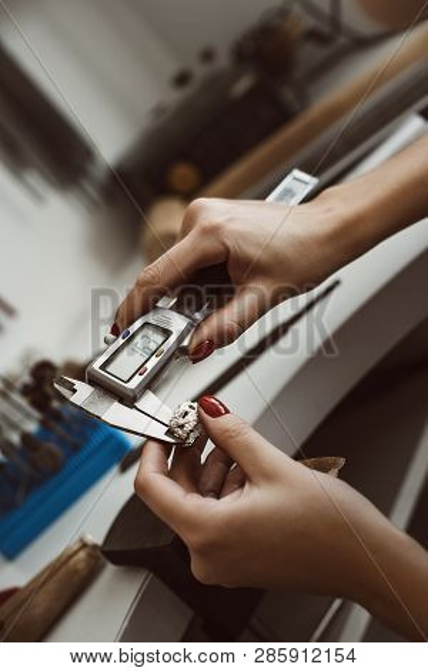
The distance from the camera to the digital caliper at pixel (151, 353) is 538 millimeters.
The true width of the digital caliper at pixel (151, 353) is 77 millimeters.
